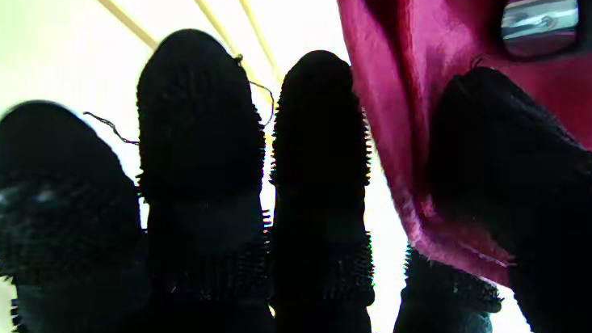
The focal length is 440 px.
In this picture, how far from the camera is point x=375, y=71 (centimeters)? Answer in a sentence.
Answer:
The distance from the camera to point x=375, y=71 is 7.6 cm.
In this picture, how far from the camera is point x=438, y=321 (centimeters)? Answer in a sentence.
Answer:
The distance from the camera to point x=438, y=321 is 10.2 cm.
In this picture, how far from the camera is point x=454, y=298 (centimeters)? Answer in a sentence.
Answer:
The distance from the camera to point x=454, y=298 is 10.3 cm.
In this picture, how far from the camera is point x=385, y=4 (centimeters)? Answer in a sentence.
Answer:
The distance from the camera to point x=385, y=4 is 7.7 cm.
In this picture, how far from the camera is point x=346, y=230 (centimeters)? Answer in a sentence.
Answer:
The distance from the camera to point x=346, y=230 is 10.8 cm.
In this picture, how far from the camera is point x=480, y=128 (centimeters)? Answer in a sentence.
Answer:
The distance from the camera to point x=480, y=128 is 7.6 cm.
